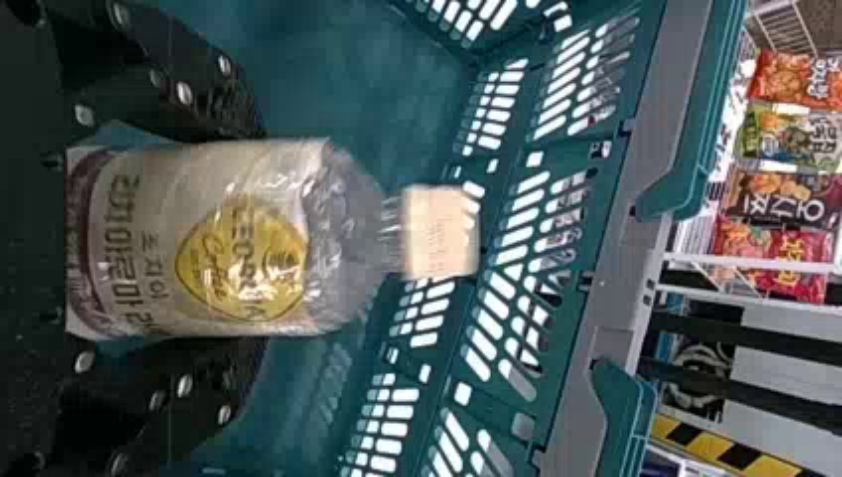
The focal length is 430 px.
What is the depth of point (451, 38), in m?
0.407
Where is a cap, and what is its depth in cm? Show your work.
Location: (441, 231)
Opposite edges: (439, 185), (439, 279)
Size in pixels = 279 − 185 = 94 px
Actual size ≈ 3.3 cm
Depth = focal length × actual size ÷ size in pixels = 430 × 3.3 ÷ 94 = 15.1 cm
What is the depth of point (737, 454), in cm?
157.8
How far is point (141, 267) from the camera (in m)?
0.138
